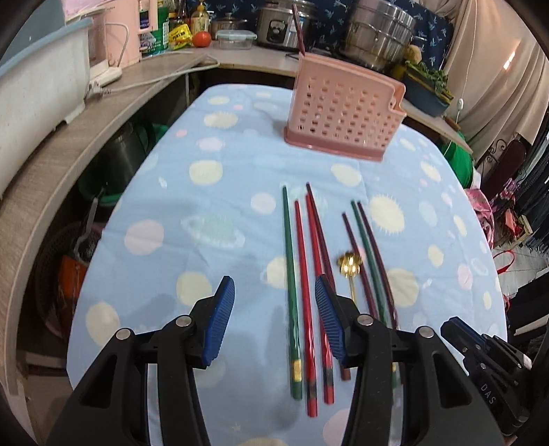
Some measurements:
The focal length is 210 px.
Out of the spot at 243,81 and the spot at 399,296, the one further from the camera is the spot at 243,81.
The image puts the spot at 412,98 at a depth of 60.3 cm.
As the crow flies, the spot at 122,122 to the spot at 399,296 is 44.4 cm.
